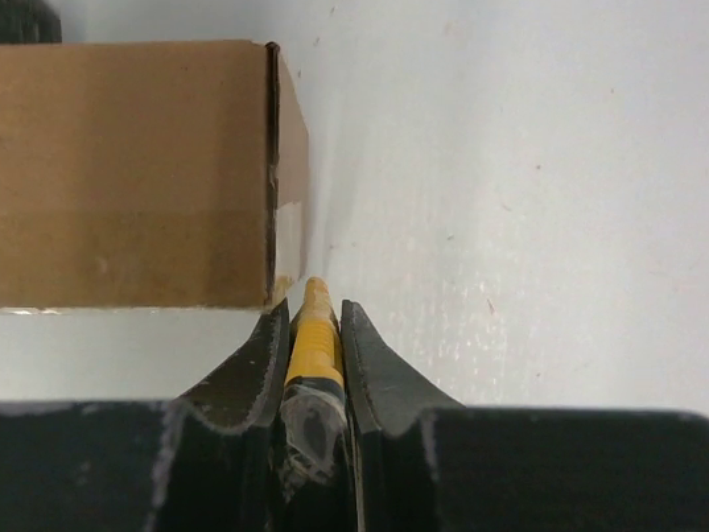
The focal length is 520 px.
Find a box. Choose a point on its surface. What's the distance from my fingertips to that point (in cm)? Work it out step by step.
Where the fingertips would meet: at (320, 314), depth ≈ 14.9 cm
Box: at (73, 176), depth ≈ 11.9 cm
Ahead = object depth - fingertip depth = 11.9 - 14.9 = -3.0 cm
Right of the fingertips ≈ -5.7 cm
Down from the fingertips ≈ -3.5 cm
Distance = √(ahead² + right² + down²) = √((-3.0)² + (-5.7)² + (-3.5)²) = 7.3 cm
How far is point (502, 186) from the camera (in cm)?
21.5
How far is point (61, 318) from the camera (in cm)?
22.3
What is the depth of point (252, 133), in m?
0.117
